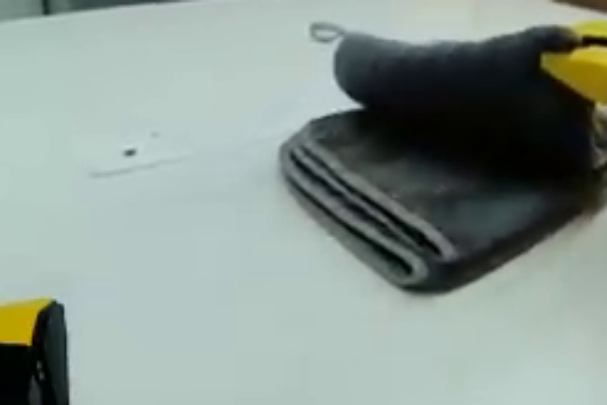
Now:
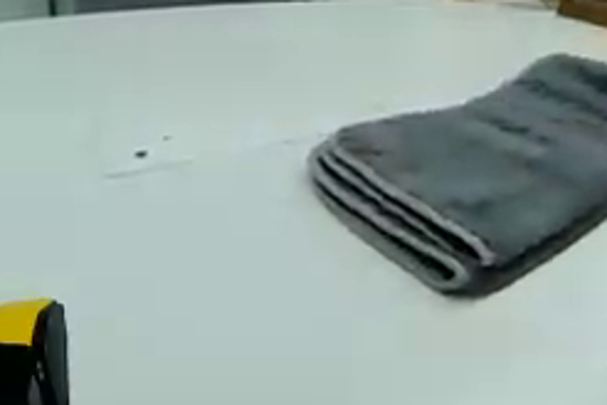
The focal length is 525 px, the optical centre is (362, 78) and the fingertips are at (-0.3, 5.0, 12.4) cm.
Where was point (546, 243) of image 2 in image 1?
[511, 238]
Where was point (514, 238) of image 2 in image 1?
[478, 233]
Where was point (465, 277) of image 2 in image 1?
[424, 273]
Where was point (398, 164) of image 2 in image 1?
[365, 156]
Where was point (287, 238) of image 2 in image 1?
[258, 234]
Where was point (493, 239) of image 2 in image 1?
[456, 234]
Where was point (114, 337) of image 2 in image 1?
[106, 339]
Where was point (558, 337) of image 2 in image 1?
[524, 336]
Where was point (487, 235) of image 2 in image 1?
[450, 230]
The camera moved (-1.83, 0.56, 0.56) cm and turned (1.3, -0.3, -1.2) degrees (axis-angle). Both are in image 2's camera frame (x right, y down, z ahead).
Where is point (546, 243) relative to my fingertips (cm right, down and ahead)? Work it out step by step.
Same point in image 1: (511, 238)
Lens distortion: too large to triangulate
Estimated depth ≈ 28.3 cm
Right of the camera ≈ 10.8 cm
Down from the camera ≈ 9.7 cm
From the fingertips = (right, down, depth) − fingertips = (10.8, 9.7, 28.3) − (-0.3, 5.0, 12.4) = (11.1, 4.7, 15.9) cm
If I closed now, would that point be between the fingertips? no
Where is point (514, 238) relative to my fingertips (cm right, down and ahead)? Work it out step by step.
Same point in image 1: (478, 233)
Lens distortion: too large to triangulate
Estimated depth ≈ 26.0 cm
Right of the camera ≈ 8.0 cm
Down from the camera ≈ 8.5 cm
From the fingertips = (right, down, depth) − fingertips = (8.0, 8.5, 26.0) − (-0.3, 5.0, 12.4) = (8.3, 3.5, 13.6) cm
If I closed now, would that point be between the fingertips? no
